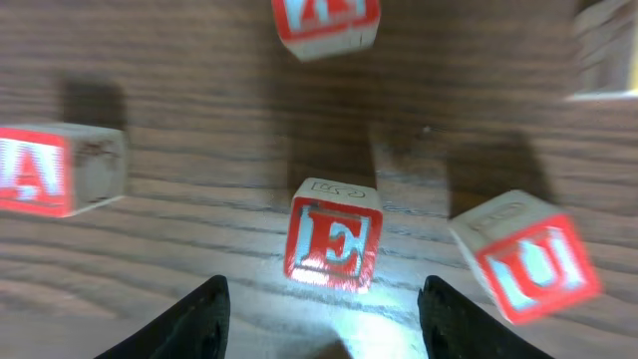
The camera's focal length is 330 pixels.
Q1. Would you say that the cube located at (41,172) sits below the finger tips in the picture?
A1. No

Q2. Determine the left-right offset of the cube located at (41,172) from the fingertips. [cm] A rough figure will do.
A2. Left 10 centimetres

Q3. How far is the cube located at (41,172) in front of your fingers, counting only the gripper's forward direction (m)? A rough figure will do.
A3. 0.03 metres

